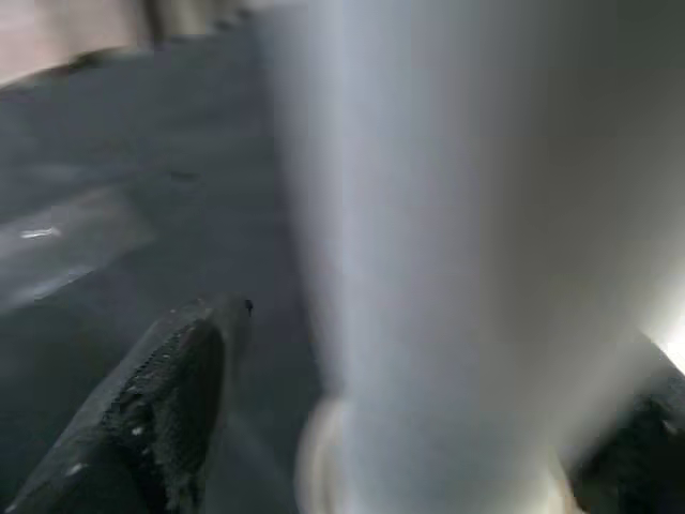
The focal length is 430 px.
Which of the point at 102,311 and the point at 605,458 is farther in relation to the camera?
the point at 102,311

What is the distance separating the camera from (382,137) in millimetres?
55

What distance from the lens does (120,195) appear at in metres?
0.224

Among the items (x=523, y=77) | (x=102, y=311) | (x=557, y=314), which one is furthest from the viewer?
(x=102, y=311)

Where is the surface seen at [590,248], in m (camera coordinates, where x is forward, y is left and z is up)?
(0.057, -0.033, 0.000)

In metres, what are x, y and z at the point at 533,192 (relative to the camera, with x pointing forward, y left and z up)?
(0.045, -0.020, 0.006)

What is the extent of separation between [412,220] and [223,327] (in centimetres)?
4.7

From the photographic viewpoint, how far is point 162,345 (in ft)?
0.223

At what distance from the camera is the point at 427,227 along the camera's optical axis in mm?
47

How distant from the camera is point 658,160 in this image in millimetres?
56

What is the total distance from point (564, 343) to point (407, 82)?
0.137ft

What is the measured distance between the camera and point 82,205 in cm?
21.9

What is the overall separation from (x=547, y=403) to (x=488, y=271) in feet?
0.090

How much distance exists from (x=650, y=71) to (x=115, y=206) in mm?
226

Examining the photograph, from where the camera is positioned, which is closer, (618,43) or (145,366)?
(618,43)

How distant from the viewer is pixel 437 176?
0.042 m

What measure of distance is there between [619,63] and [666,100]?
0.041 ft

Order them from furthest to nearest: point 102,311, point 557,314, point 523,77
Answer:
point 102,311
point 557,314
point 523,77

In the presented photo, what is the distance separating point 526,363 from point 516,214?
0.082 ft

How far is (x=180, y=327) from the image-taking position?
72 millimetres

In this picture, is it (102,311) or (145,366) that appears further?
(102,311)

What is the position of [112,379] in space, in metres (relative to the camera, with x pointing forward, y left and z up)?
(0.063, 0.034, -0.019)

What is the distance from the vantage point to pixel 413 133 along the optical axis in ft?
0.170
